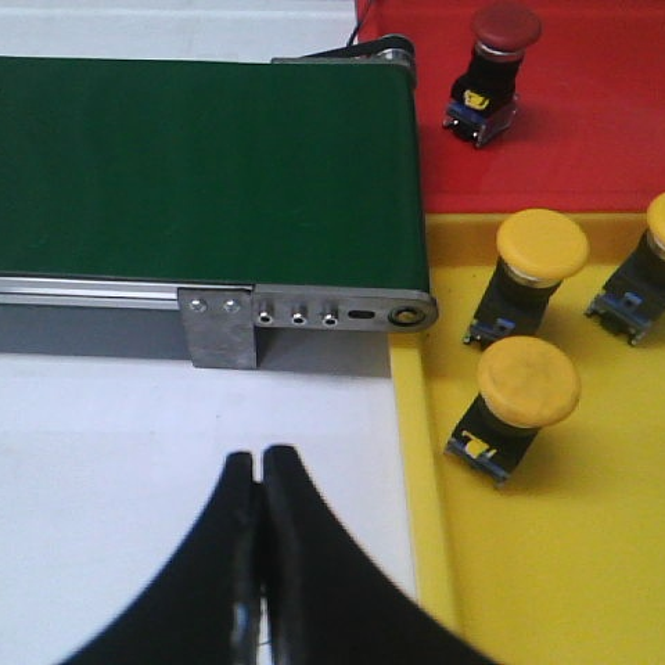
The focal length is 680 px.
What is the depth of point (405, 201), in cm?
32.2
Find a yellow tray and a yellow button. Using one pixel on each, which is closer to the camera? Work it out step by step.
Yellow tray: at (572, 564), depth ≈ 29.5 cm
Yellow button: at (529, 381), depth ≈ 26.2 cm
Depths: 26.2 < 29.5
Answer: yellow button
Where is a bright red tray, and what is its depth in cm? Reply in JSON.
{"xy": [607, 132], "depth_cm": 43.2}
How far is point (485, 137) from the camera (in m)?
0.423
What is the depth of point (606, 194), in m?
0.369
